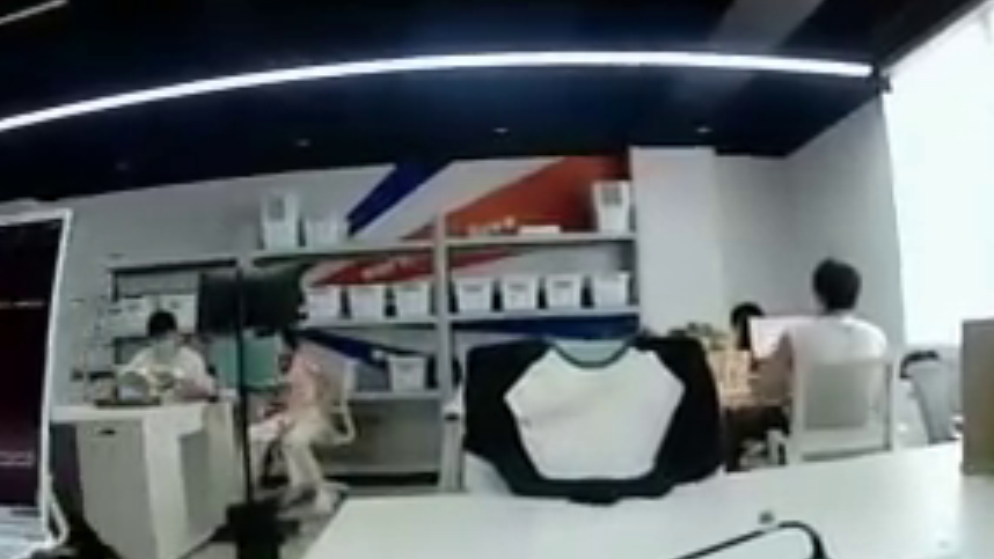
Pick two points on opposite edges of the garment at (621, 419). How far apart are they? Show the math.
True span: about 46.3 cm
Edge pixels: (463, 424), (717, 417)
Apparent span = sqrt((717 - 463)^2 + (424 - 417)^2) = 254 px
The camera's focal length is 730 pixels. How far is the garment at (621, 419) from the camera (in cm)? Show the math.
Depth = focal length * true span / apparent span = 730 * 46.3 / 254 = 133.1 cm
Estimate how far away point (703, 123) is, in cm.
546.8
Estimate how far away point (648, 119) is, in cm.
541.6
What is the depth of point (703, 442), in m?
1.305
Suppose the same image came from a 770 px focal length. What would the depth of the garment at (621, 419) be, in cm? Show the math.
Depth = focal length * true span / apparent span = 770 * 46.3 / 254 = 140.4 cm
